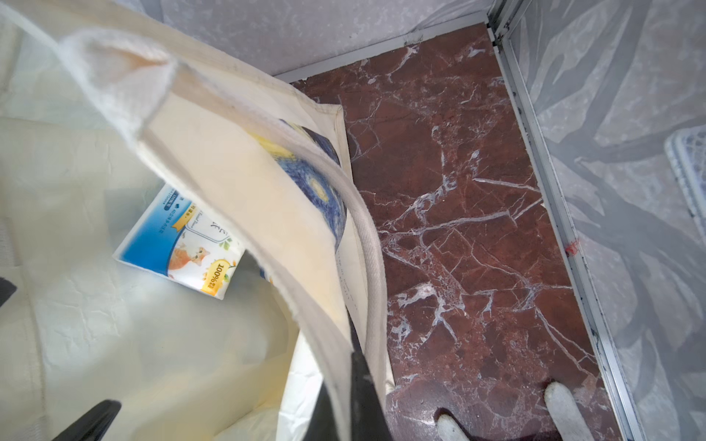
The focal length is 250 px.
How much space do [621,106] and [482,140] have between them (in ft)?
0.44

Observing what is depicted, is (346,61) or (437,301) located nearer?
(437,301)

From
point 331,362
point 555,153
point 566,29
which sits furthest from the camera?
point 555,153

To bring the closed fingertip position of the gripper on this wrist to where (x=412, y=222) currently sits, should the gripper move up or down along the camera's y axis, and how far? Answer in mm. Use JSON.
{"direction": "up", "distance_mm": 50}

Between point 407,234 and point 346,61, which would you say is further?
point 346,61

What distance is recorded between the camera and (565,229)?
36.4cm

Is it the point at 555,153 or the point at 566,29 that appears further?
the point at 555,153

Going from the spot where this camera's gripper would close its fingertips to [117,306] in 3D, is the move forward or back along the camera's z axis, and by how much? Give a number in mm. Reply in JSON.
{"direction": "forward", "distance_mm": 141}

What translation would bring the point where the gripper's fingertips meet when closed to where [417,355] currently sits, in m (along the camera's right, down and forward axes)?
(0.093, 0.112, 0.228)

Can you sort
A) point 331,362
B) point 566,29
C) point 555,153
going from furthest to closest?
1. point 555,153
2. point 566,29
3. point 331,362

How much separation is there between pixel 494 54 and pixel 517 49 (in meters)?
0.06

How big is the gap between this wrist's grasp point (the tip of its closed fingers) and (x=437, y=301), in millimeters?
267

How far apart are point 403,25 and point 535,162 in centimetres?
27.3

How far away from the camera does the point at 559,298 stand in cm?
31.2

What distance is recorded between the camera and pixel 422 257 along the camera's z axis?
1.106 ft

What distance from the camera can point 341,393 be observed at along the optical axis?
72 mm

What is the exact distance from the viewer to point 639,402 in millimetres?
315

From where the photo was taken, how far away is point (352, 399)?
0.229ft

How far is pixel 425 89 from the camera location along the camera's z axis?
1.204 ft

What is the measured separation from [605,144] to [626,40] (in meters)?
0.10

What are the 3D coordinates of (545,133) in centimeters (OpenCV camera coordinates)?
(30.5, -12.6, 37.7)

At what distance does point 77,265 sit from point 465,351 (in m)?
0.43

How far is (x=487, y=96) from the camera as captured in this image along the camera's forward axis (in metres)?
0.35

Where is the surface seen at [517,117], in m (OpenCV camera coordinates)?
(0.241, -0.136, 0.347)

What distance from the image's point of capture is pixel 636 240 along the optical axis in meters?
0.28

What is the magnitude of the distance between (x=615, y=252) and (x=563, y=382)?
165 mm

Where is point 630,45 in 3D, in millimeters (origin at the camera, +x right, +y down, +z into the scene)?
(287, -165, 249)
